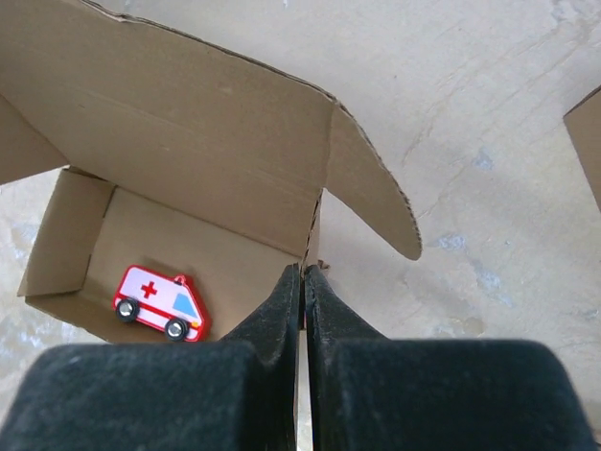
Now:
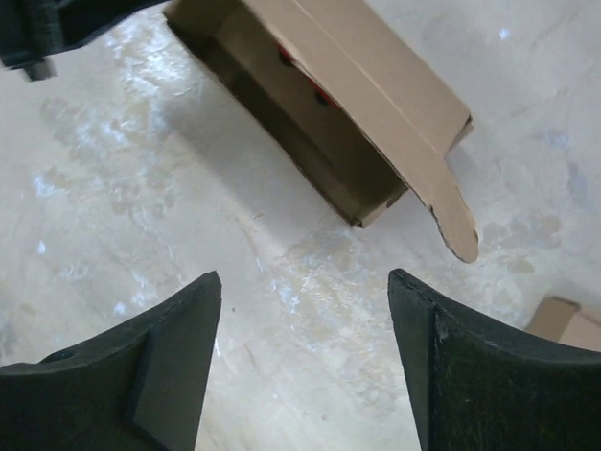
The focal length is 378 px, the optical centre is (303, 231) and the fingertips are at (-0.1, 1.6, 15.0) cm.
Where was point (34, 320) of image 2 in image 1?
out of view
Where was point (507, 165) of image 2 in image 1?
[411, 278]
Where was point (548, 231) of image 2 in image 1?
[474, 334]
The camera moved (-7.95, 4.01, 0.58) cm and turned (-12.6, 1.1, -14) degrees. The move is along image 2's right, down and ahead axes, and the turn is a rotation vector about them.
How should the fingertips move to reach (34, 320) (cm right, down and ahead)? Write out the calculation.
In image 1: out of view, so can't triangulate
Estimated depth ≈ 28.8 cm
Right of the camera ≈ -20.9 cm
Down from the camera ≈ 6.8 cm
Offset = (right, down, depth) - fingertips = (-20.9, 6.8, 28.8) - (-0.1, 1.6, 15.0) = (-20.8, 5.2, 13.8) cm
Between the fingers? no
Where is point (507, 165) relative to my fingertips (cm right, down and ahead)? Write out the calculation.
In image 1: (411, 278)
Lens distortion: small
Without the rotation = (411, 278) rotated by (12.6, -1.1, 14) degrees = (398, 219)
Parallax in x = 398 - 507 = -109 px
Pixels from centre = 398 - 303 = 95 px
Depth = (focal length * move right - pixels from centre * move ahead) / parallax = (378 * (-7.95) - 95 * 0.58) / (-109) = (-3005.1 - 55.1) / (-109) = -3060.2 / (-109) = 28.1 cm
Right of the camera ≈ 15.3 cm
Down from the camera ≈ -5.0 cm
Offset = (right, down, depth) - fingertips = (15.3, -5.0, 28.1) - (-0.1, 1.6, 15.0) = (15.4, -6.6, 13.1) cm
Between the fingers? no
